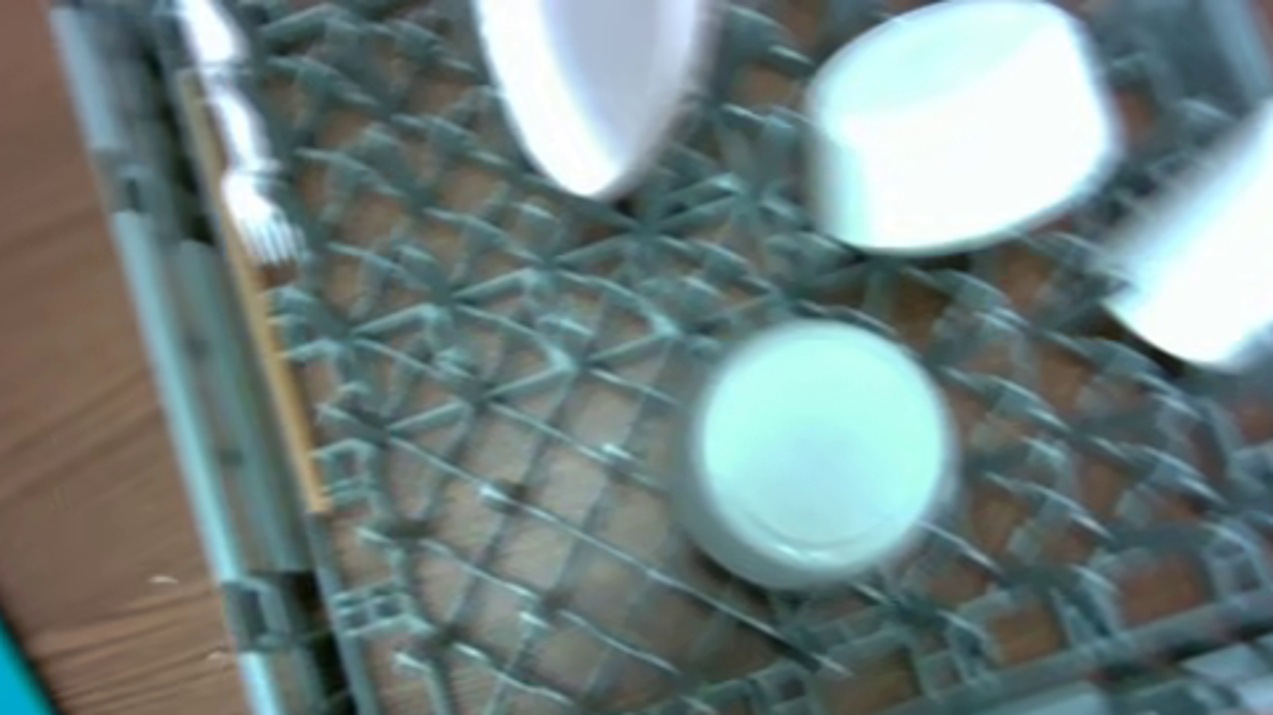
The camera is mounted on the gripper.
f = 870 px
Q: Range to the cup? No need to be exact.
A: 0.35 m
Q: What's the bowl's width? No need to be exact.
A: 0.11 m
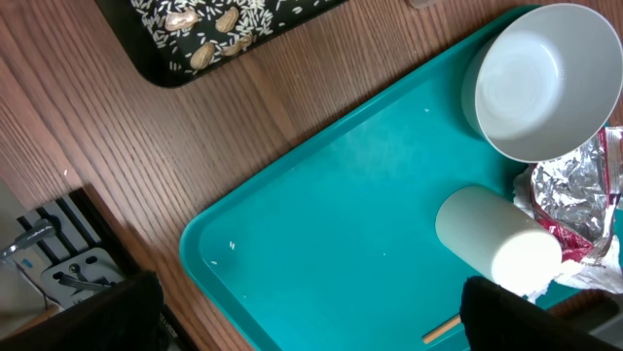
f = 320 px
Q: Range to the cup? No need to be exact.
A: 0.25 m
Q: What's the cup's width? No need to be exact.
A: 0.06 m
